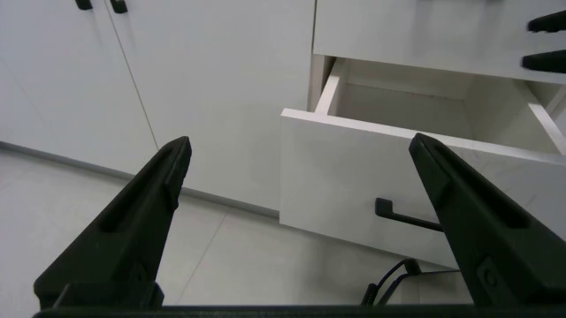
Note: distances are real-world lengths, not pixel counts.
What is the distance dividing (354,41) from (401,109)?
0.26 meters

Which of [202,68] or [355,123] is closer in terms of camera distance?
[355,123]

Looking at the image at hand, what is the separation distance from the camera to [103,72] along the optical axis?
2.056 feet

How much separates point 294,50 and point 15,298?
938mm

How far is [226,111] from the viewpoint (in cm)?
59.5

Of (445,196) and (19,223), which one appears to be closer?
(445,196)

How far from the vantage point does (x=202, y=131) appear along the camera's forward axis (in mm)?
649

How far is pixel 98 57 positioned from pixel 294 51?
43.3cm

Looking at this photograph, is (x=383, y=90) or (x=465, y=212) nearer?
(x=465, y=212)

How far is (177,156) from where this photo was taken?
111mm

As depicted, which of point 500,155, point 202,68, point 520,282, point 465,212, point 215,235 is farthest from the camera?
point 215,235

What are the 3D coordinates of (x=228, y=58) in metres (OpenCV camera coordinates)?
(-0.092, -0.192, 0.515)

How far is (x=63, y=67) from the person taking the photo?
2.142ft

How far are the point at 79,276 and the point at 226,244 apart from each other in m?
0.77

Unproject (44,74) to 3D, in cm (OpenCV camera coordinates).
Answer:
(-56.9, -21.9, 68.6)

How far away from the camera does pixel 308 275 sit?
0.75 meters

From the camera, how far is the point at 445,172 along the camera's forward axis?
0.10m

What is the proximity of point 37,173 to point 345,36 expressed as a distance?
112.6 cm

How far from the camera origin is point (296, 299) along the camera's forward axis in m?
0.71

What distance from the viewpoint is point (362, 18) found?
41.3 cm

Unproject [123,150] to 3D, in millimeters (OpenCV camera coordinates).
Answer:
(-435, -39, 794)

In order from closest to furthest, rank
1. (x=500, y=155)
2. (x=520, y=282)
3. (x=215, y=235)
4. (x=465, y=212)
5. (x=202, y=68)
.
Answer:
(x=520, y=282) < (x=465, y=212) < (x=500, y=155) < (x=202, y=68) < (x=215, y=235)

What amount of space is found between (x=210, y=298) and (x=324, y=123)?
23.69 inches
